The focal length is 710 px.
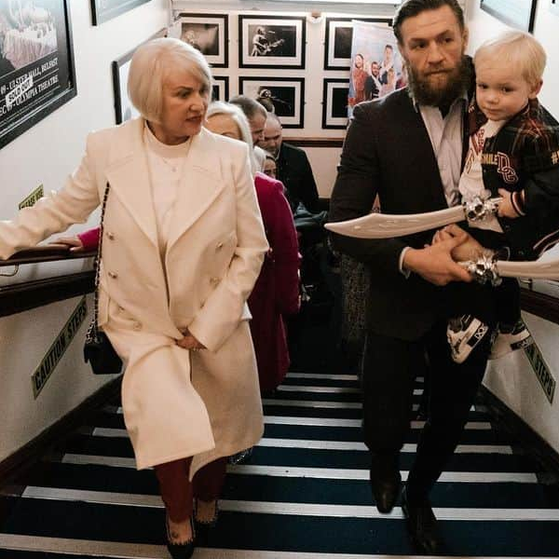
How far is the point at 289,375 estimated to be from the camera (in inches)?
175

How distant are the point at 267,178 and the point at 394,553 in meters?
1.34

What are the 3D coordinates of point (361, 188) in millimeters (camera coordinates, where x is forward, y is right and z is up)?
(2111, 247, 273)

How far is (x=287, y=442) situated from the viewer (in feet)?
10.7

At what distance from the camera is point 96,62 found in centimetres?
382

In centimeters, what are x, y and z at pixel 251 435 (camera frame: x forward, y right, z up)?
(245, -9, -51)

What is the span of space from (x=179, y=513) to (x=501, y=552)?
3.39 ft

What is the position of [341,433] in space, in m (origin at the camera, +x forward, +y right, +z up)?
(3.47, 0.30, -0.72)

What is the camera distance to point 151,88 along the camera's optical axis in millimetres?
1847

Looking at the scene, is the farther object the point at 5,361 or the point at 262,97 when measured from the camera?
the point at 262,97

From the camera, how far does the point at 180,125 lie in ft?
6.28

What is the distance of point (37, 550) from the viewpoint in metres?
2.27

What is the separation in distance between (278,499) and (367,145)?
1368 mm

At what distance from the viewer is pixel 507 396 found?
3466 mm

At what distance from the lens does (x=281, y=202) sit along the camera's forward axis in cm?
263

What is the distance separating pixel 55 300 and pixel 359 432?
5.14 ft

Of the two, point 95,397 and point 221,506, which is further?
point 95,397

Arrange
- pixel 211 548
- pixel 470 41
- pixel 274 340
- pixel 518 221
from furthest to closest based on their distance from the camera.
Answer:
1. pixel 470 41
2. pixel 274 340
3. pixel 211 548
4. pixel 518 221

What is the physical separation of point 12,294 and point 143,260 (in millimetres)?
682

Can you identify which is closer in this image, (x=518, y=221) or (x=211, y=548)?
(x=518, y=221)

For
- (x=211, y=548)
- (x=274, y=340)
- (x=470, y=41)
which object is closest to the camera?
(x=211, y=548)

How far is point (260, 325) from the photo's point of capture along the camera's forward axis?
2946mm

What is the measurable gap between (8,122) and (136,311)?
1.04m
